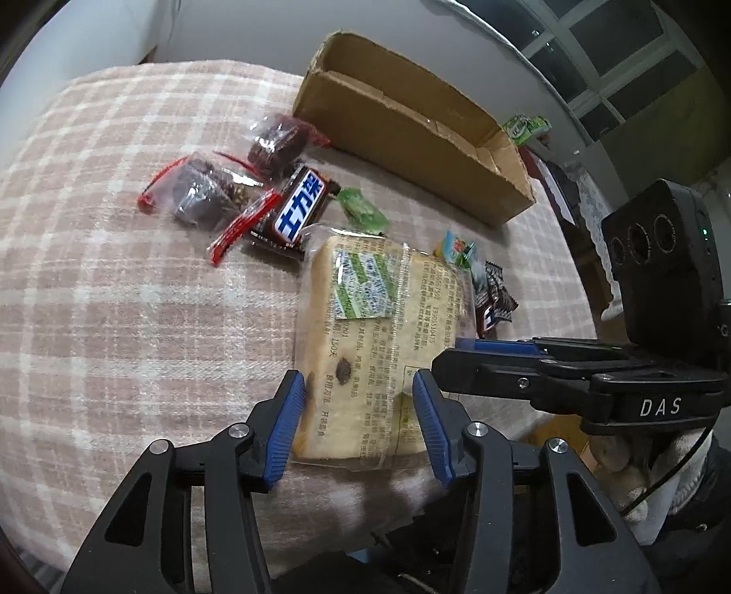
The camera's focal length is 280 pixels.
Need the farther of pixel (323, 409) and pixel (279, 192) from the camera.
pixel (279, 192)
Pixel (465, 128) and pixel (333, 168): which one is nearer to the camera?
pixel (333, 168)
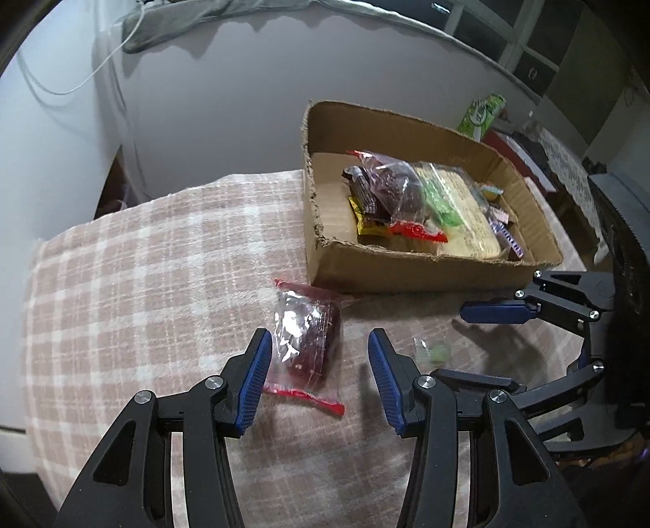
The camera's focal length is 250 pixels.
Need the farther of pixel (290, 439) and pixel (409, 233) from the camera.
pixel (409, 233)
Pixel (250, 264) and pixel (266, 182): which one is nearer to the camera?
pixel (250, 264)
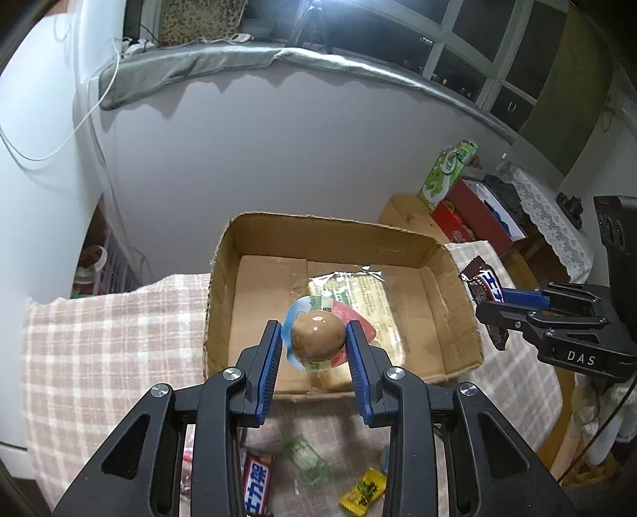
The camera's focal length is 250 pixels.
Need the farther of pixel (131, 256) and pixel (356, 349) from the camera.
pixel (131, 256)
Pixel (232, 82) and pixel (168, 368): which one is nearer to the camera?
pixel (168, 368)
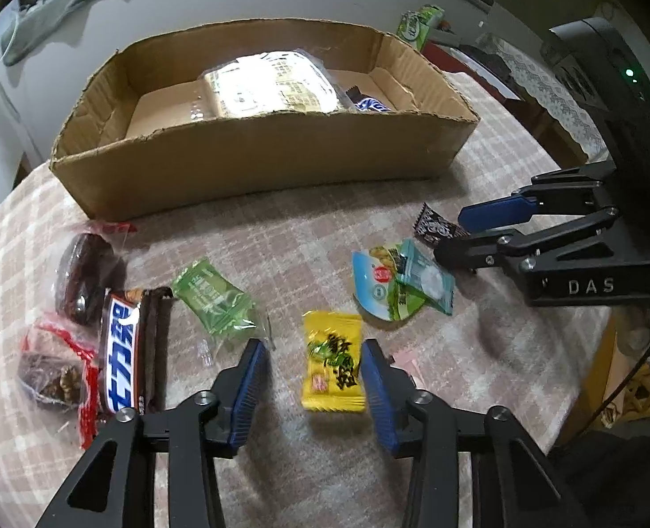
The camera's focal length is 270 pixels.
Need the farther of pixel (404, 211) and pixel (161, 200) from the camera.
pixel (404, 211)
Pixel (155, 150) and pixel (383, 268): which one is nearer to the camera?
pixel (155, 150)
